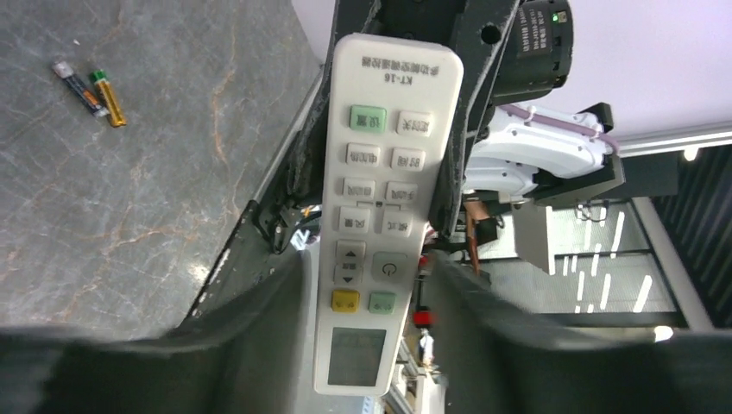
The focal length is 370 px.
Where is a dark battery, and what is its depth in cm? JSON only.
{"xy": [62, 69], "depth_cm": 26.0}
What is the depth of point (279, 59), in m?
0.553
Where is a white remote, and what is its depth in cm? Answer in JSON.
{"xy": [397, 75], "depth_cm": 9.9}
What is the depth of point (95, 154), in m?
0.283
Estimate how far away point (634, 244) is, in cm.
383.2
